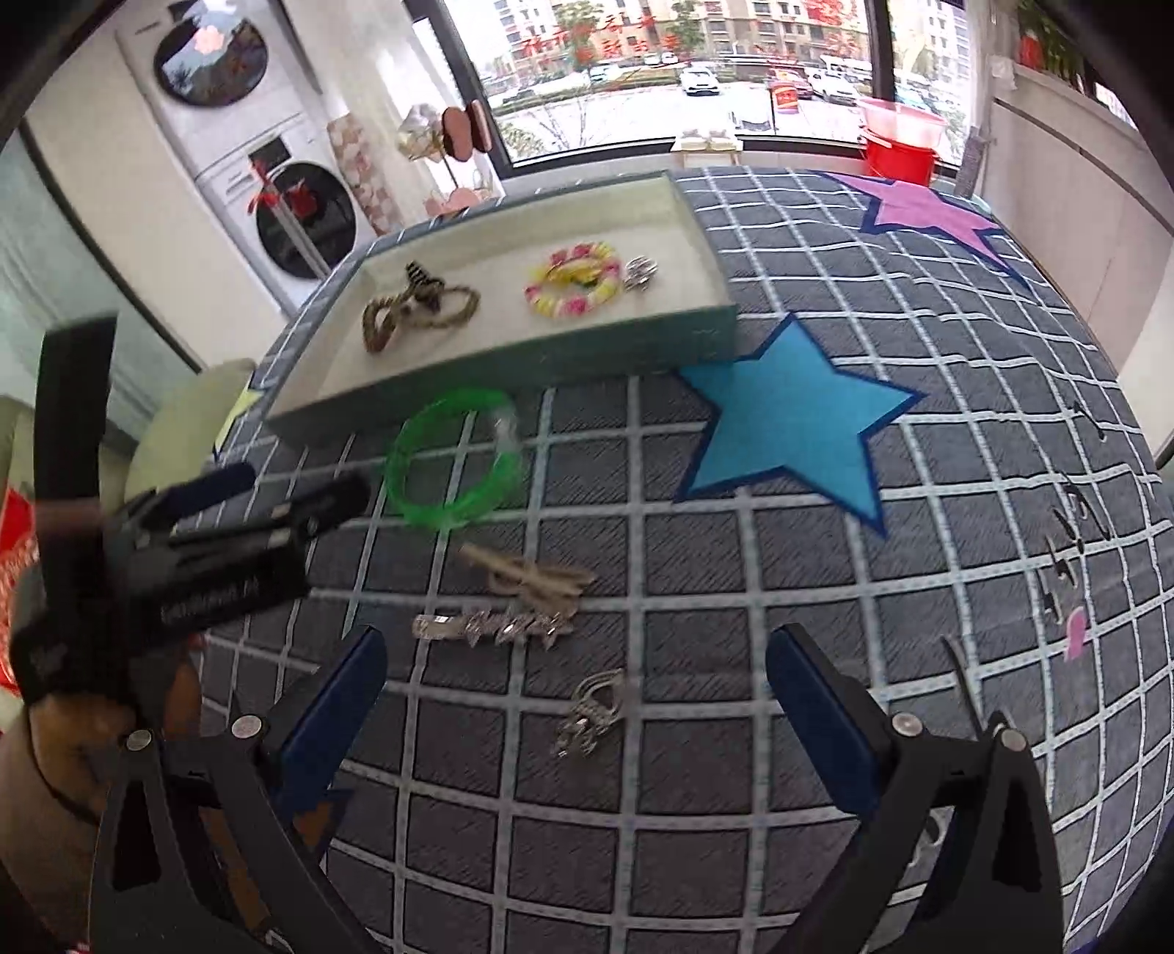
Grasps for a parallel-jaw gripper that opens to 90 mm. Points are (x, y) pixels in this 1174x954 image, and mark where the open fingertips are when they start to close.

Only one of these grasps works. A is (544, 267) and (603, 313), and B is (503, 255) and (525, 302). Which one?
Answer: A

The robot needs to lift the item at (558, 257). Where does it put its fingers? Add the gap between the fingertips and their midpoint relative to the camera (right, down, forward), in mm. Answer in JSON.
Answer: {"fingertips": [[539, 324], [627, 260]], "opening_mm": 81, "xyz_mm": [7, -133, 262]}

